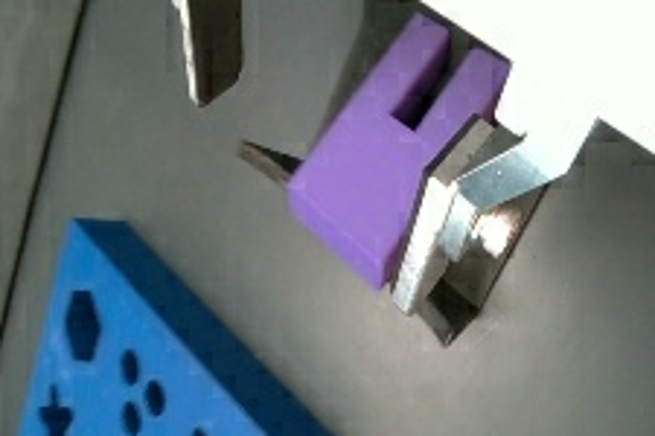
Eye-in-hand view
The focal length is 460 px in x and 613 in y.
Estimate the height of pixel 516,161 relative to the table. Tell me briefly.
Its height is 15.1 cm.
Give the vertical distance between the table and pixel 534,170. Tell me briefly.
Its height is 15.1 cm.
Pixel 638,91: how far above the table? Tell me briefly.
It's 18.5 cm up.
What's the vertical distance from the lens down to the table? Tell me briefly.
The camera is at 26.0 cm.
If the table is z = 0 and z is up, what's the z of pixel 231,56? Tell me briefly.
It's 13.3 cm up.
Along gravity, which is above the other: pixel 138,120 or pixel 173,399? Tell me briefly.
Pixel 173,399 is higher.
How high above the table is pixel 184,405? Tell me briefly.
Its height is 4.9 cm.
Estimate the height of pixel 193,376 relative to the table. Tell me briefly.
Its height is 4.9 cm.
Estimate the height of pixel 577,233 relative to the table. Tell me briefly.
It's 0.0 cm up.
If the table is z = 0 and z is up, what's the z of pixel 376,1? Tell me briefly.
Its height is 1.7 cm.
